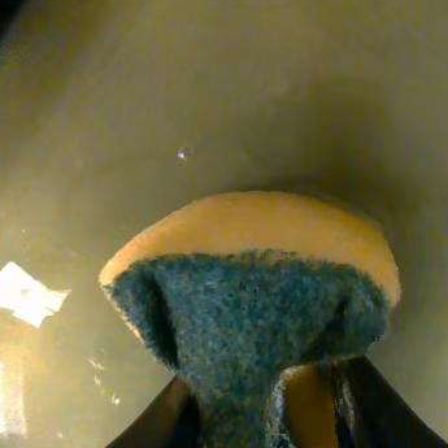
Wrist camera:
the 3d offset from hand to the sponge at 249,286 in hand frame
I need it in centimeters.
0.4 cm to the left, 3.2 cm up, 1.5 cm back.
